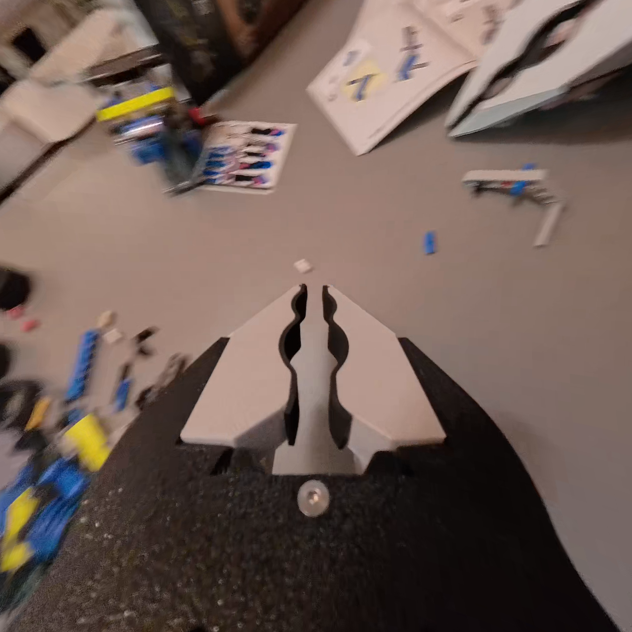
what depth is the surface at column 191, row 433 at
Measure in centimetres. 6.5
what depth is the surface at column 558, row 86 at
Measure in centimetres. 16.1
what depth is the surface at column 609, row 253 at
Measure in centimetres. 16.9
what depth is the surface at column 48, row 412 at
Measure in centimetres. 21.0
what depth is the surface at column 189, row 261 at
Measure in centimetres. 22.7
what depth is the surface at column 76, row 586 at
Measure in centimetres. 4.2
